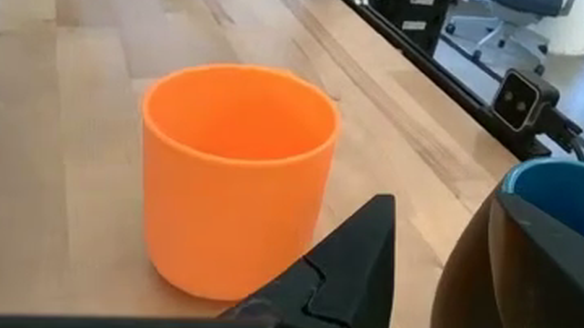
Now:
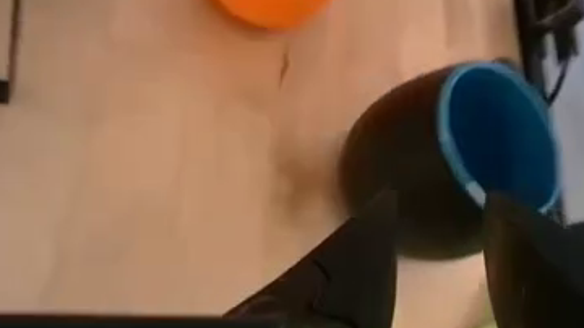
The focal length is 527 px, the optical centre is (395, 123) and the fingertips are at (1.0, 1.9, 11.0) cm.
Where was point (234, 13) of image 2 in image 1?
[200, 296]
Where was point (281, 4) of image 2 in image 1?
[257, 257]
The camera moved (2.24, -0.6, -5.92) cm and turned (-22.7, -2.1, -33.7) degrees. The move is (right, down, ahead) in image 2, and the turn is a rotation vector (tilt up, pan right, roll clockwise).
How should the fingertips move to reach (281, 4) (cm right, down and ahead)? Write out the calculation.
Match in image 1: (257, 257)
Lens distortion: small
Without the rotation = (257, 257) rotated by (22.7, 2.1, 33.7) degrees = (285, -37)
Disparity in y = -37 - 4 = -41 px
Pixels from centre = -37 - 123 = -160 px
Depth = (focal length · move down - pixels from centre · move ahead) / disparity = (527 · (-0.6) - (-160) · (-5.92)) / (-41) = (-316.2 - 947.2) / (-41) = -1263.4 / (-41) = 30.8 cm
Right of the camera = (x - centre x) · depth / focal length = (281 - 395) · 30.8 / 527 = -6.7 cm
Down from the camera = (y - centre y) · depth / focal length = (4 - 123) · 30.8 / 527 = -7.0 cm
From the fingertips = (right, down, depth) - fingertips = (-6.7, -7.0, 30.8) - (1.0, 1.9, 11.0) = (-7.7, -8.9, 19.8) cm
Between the fingers? no
